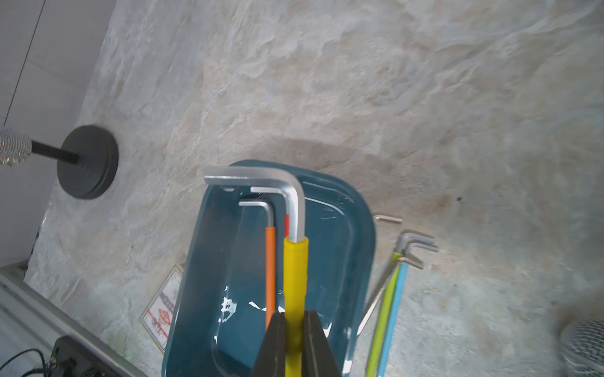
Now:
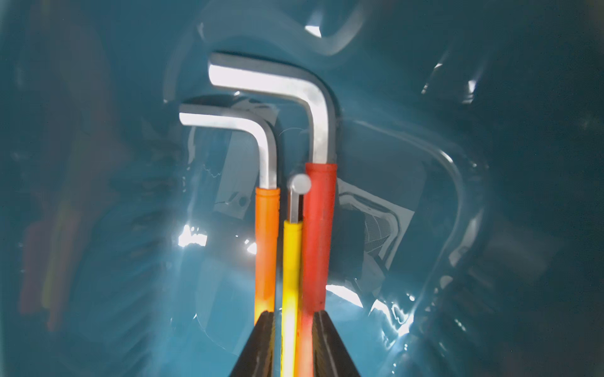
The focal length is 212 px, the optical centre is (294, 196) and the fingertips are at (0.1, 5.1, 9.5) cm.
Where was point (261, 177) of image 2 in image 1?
[267, 222]
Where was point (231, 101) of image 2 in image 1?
[257, 195]
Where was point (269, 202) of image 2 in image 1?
[271, 232]
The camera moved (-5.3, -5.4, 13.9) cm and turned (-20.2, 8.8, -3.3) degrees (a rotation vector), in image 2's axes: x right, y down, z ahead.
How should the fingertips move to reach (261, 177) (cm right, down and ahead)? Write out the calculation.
Match in image 1: (267, 222)
Lens distortion: small, but non-square pixels can throw off triangulation
Depth ≈ 9.3 cm
Right of the camera = (x − centre x) × depth / focal length = (261 − 294) × 9.3 / 212 = -1.4 cm
Down from the camera = (y − centre y) × depth / focal length = (177 − 196) × 9.3 / 212 = -0.8 cm
From the fingertips = (right, down, depth) − fingertips = (-1.4, -0.8, 9.3) − (0.1, 5.1, 9.5) = (-1.5, -5.9, -0.2) cm
Between the fingers? no
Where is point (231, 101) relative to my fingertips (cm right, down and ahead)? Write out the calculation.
Match in image 1: (257, 195)
Lens distortion: small
Without the rotation = (257, 195) rotated by (20.2, -8.8, 3.3) degrees = (220, 112)
Shift in x = 220 − 231 = -11 px
Pixels from centre = 220 − 294 = -74 px
Depth = (focal length × move right − pixels from centre × move ahead) / shift = (212 × (-5.3) − (-74) × 13.9) / (-11) = (-1123.6 − (-1028.6)) / (-11) = -95 / (-11) = 8.6 cm
Right of the camera ≈ -2.5 cm
Down from the camera ≈ -3.6 cm
From the fingertips = (right, down, depth) − fingertips = (-2.5, -3.6, 8.6) − (0.1, 5.1, 9.5) = (-2.6, -8.7, -0.9) cm
Between the fingers? no
